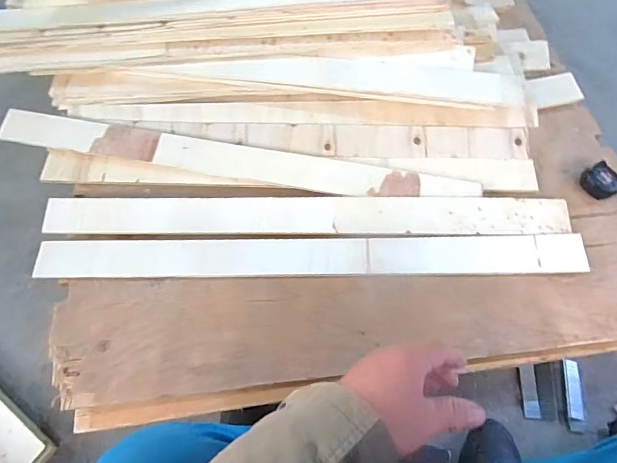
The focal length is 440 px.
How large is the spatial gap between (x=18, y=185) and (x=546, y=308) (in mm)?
1280

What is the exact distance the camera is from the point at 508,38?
41.77 inches

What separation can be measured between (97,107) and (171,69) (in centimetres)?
20.4

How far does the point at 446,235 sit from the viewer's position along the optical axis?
0.81 m

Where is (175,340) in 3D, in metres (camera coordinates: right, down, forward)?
(-0.229, 0.188, 0.754)

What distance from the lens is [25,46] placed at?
97.0 centimetres

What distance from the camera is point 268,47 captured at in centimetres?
92.9

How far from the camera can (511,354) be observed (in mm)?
726

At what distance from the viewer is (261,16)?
0.91 meters

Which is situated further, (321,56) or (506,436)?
(321,56)

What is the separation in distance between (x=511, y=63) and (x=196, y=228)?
2.487 ft

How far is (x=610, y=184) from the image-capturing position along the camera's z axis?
826mm

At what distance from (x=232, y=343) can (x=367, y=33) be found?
0.67 meters

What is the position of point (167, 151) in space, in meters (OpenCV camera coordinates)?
(-0.298, -0.169, 0.921)

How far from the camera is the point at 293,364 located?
0.72m

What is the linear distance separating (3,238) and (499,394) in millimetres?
1199

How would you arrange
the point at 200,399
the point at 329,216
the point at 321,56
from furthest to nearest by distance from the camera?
the point at 321,56, the point at 329,216, the point at 200,399

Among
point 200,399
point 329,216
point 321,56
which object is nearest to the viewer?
point 200,399

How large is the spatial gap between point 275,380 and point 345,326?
14.5 centimetres

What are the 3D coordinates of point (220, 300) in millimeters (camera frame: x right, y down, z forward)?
(-157, 123, 778)

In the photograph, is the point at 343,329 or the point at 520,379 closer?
the point at 343,329

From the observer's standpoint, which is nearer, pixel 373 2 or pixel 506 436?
pixel 506 436

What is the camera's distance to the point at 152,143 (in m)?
0.92
